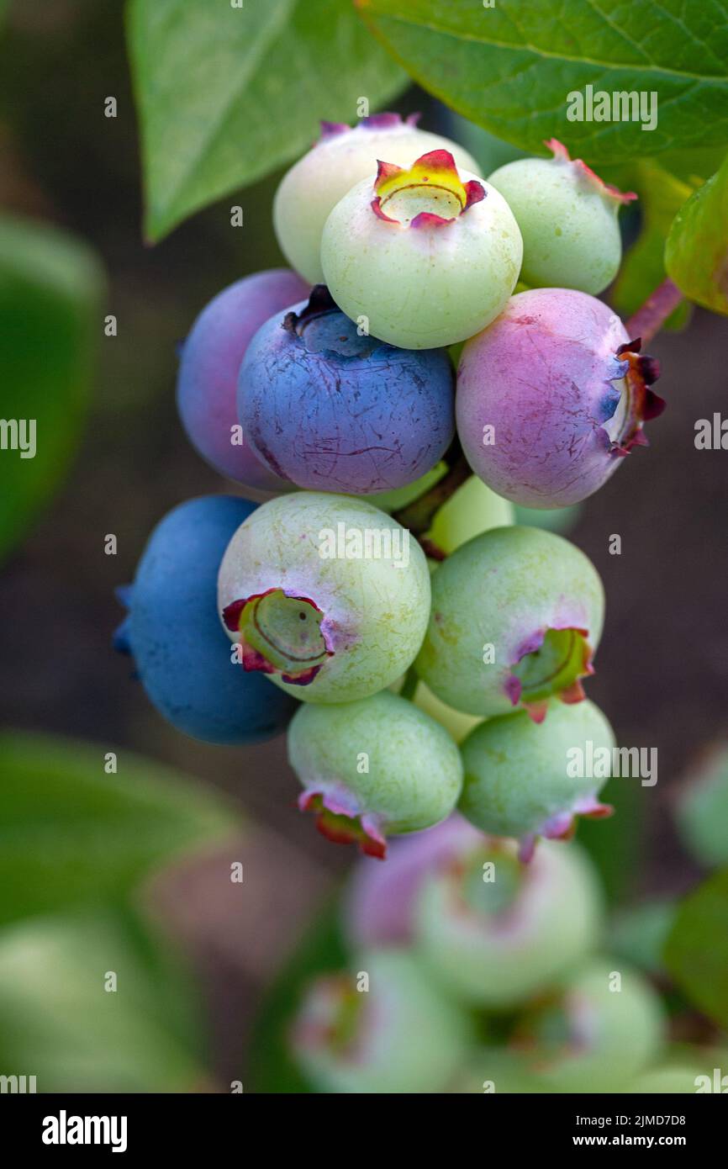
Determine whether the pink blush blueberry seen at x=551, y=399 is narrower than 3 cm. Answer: Yes
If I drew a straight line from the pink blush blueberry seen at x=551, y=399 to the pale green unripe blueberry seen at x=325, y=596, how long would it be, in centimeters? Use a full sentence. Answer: As the crow flies, the pink blush blueberry seen at x=551, y=399 to the pale green unripe blueberry seen at x=325, y=596 is 1.7 cm.
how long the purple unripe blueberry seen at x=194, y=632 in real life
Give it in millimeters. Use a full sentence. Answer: At its longest, the purple unripe blueberry seen at x=194, y=632 measures roughly 15 mm.
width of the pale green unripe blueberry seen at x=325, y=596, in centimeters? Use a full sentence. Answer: To grasp the pale green unripe blueberry seen at x=325, y=596, the gripper must open about 1.3 cm.
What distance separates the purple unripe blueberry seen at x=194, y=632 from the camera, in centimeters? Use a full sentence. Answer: The purple unripe blueberry seen at x=194, y=632 lies at roughly 11.6 cm from the camera.
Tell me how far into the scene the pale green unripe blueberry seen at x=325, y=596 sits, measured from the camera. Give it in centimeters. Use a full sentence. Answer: The pale green unripe blueberry seen at x=325, y=596 has a depth from the camera of 10.2 cm.
